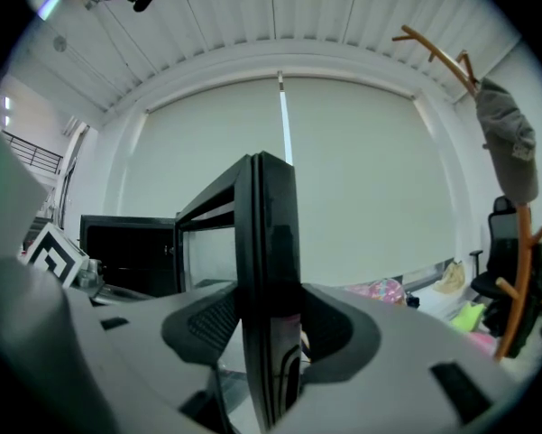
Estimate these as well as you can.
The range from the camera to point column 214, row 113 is 104 cm.
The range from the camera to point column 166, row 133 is 107 cm.
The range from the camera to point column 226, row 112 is 103 cm.
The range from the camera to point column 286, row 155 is 93 cm.
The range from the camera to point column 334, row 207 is 86 cm.
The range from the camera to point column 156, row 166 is 103 cm.
